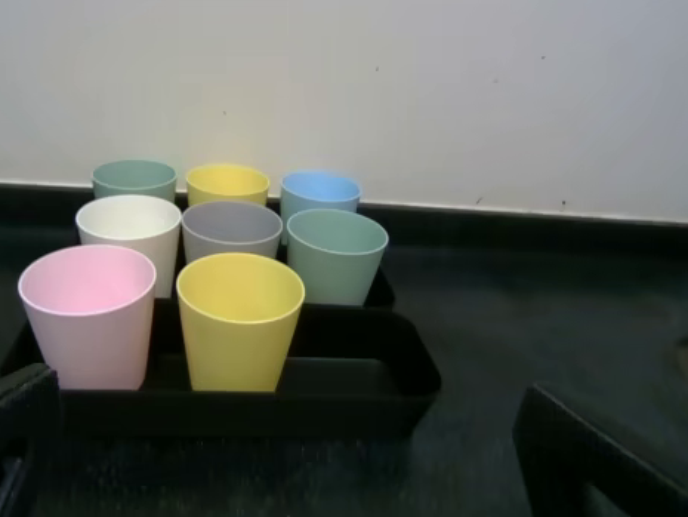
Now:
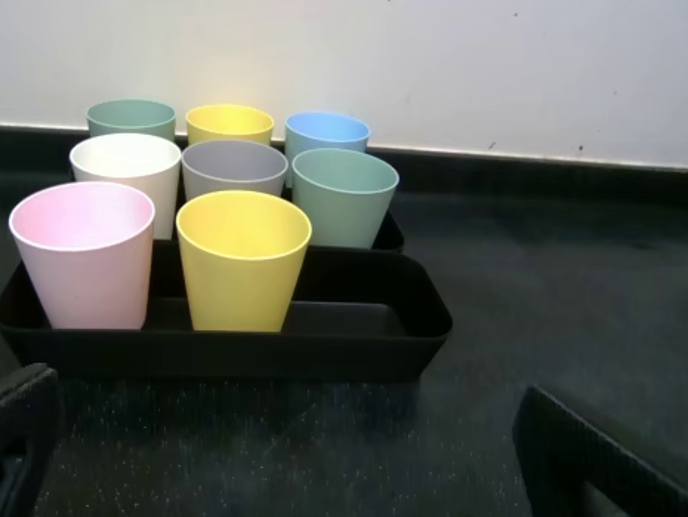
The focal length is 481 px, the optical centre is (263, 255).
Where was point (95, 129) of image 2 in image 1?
[99, 190]
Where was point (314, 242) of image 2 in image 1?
[308, 301]
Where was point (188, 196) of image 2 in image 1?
[188, 257]
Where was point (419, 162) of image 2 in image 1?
[410, 216]
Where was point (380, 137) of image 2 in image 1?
[372, 193]
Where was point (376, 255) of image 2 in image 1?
[368, 312]
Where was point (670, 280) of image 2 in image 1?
[656, 333]
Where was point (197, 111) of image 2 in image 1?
[197, 172]
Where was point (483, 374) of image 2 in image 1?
[473, 430]
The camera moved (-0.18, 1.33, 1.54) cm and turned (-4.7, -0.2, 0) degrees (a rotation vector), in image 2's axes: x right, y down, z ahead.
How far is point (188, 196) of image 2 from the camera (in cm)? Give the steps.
Same point in image 1: (188, 257)
Lens distortion: small
Corrected for the turn = (188, 257) rotated by (4.7, 0.2, 0) degrees = (189, 217)
Shift in y = 217 − 196 = 21 px
Pixels from centre = 217 − 255 = -38 px
Depth = (focal length × move down − pixels from centre × move ahead) ÷ shift = (481 × 1.33 − (-38) × 1.54) ÷ 21 = (639.73 − (-58.52)) ÷ 21 = 698.25 ÷ 21 = 33.2 cm
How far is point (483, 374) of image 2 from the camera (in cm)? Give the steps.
Same point in image 1: (473, 430)
Lens distortion: small
Corrected for the turn = (473, 430) rotated by (4.7, 0.2, 0) degrees = (470, 387)
Shift in x = 470 − 483 = -13 px
Pixels from centre = 470 − 263 = 207 px
Depth = (focal length × move right − pixels from centre × move ahead) ÷ shift = (481 × (-0.18) − 207 × 1.54) ÷ (-13) = (-86.58 − 318.78) ÷ (-13) = -405.36 ÷ (-13) = 31.2 cm
